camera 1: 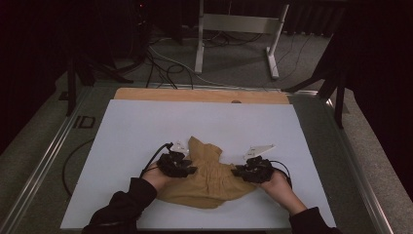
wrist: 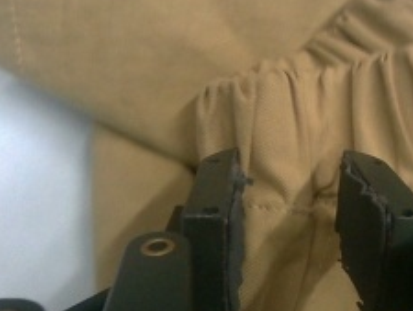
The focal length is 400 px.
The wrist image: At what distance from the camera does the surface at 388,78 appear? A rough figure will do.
Roughly 5 inches from the viewpoint.
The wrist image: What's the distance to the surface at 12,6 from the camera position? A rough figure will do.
About 5 inches from the camera.
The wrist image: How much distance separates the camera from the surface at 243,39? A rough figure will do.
The surface at 243,39 sits about 6 inches away.
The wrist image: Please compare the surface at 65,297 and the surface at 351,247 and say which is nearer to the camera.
The surface at 351,247, it seems.
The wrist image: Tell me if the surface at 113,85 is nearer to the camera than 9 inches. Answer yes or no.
Yes.
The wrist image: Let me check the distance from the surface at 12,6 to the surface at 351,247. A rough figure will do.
About 5 inches apart.
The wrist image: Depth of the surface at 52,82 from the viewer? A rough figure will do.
The camera is 5 inches from the surface at 52,82.
